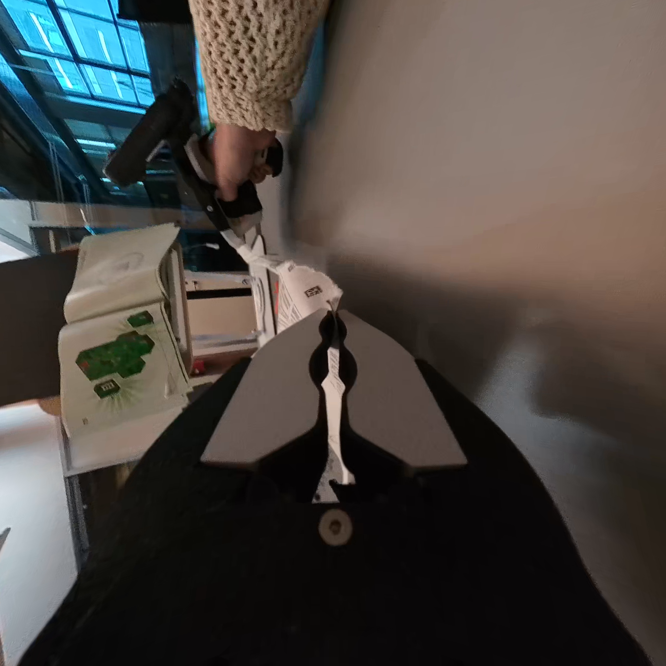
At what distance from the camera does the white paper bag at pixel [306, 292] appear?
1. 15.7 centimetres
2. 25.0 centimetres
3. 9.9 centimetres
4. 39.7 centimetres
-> 1. 15.7 centimetres
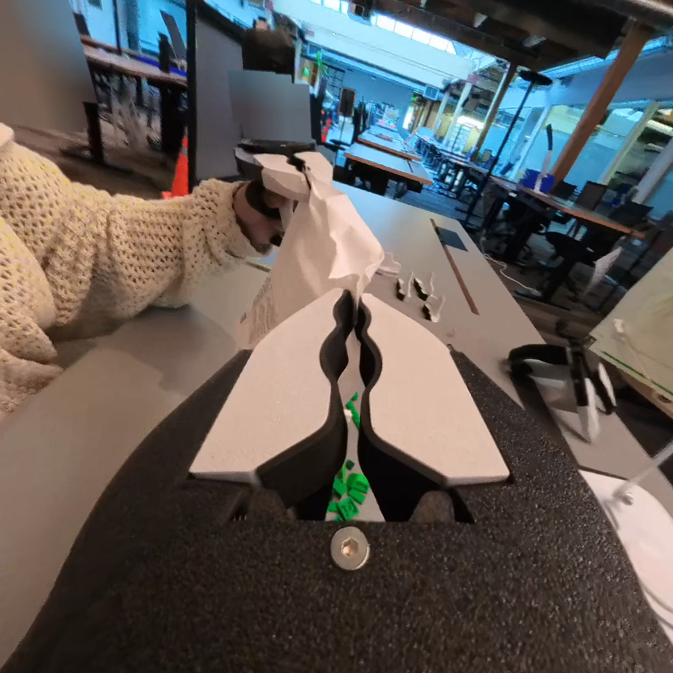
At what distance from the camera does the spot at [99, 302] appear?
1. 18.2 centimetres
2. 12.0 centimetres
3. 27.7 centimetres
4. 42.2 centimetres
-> 4. 42.2 centimetres
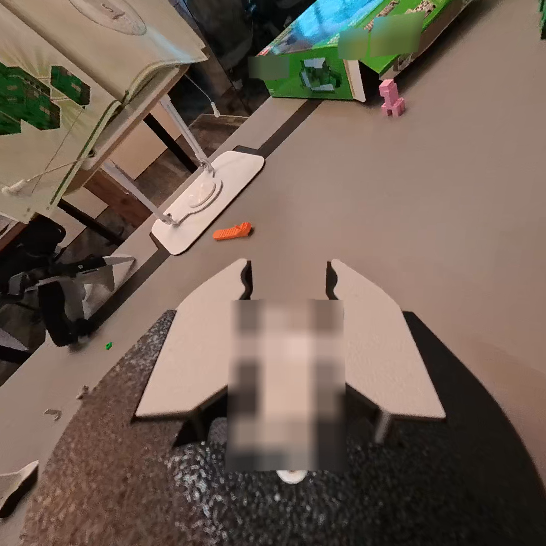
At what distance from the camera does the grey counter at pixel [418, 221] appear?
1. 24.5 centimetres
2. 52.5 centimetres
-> 1. 24.5 centimetres
